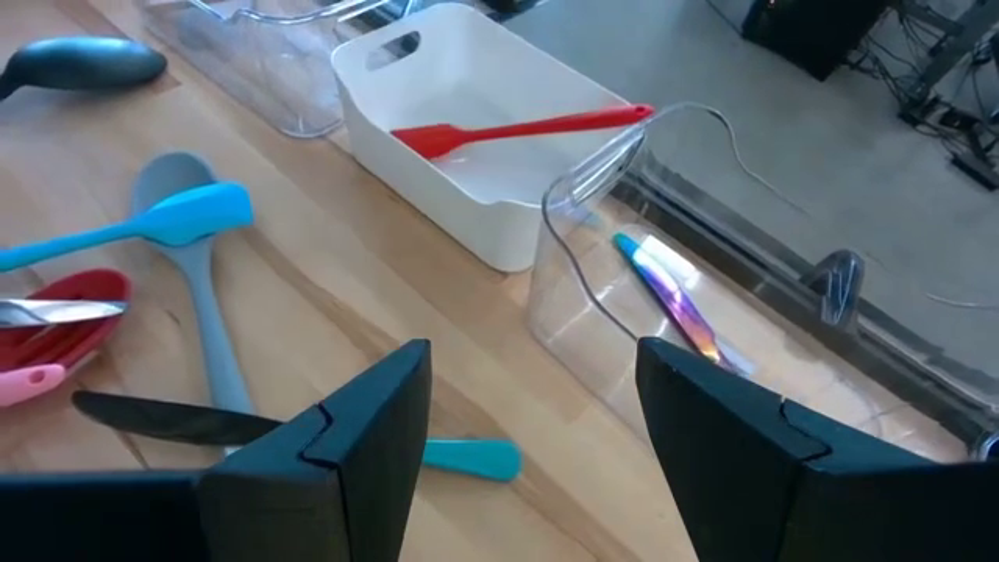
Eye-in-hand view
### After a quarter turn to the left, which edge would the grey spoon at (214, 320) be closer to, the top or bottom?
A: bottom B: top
A

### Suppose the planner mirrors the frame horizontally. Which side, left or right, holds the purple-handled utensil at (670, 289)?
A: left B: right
A

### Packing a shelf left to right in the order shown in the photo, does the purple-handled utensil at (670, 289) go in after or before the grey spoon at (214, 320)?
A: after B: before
A

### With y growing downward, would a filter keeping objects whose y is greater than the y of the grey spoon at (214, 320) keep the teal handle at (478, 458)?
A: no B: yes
B

